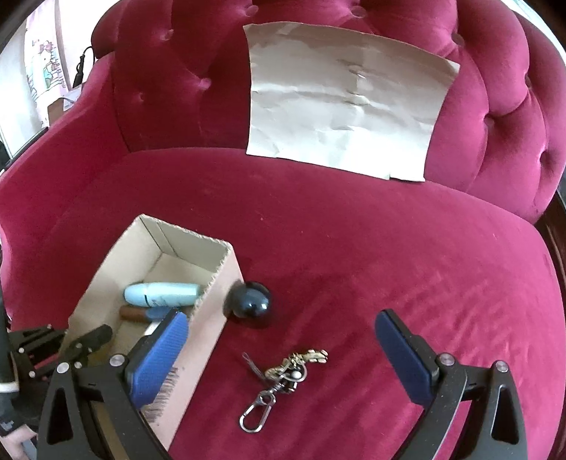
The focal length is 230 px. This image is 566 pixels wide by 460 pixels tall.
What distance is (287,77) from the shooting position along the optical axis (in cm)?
29.7

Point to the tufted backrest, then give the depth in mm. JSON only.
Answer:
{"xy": [169, 81], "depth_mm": 353}

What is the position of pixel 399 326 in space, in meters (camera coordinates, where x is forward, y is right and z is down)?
(0.082, 0.050, 0.041)

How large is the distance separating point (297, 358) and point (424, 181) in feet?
1.091

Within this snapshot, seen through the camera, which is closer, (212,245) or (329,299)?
(212,245)

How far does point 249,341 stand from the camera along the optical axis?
0.632 ft

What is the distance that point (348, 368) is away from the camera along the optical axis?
0.172 m

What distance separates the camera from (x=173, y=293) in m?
0.193

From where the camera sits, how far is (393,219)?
276mm

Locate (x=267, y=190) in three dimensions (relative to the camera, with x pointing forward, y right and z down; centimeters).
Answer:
(31.8, -2.2, -5.5)

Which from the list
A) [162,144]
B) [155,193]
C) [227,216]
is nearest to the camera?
[227,216]

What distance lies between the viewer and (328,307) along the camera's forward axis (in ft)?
0.692

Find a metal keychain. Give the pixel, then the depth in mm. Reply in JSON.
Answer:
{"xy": [284, 377], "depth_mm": 164}

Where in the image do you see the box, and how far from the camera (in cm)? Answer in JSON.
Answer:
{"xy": [213, 311], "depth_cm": 17.0}

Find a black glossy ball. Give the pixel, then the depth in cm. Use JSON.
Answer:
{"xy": [249, 299], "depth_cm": 18.1}

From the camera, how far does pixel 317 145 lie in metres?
0.354

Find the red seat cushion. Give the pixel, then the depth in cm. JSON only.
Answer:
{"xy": [399, 247], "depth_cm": 24.8}

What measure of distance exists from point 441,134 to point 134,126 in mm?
652

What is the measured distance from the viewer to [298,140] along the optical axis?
0.359 meters

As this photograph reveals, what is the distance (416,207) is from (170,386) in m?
0.352

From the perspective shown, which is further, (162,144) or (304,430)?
(162,144)

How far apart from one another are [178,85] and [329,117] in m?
0.305
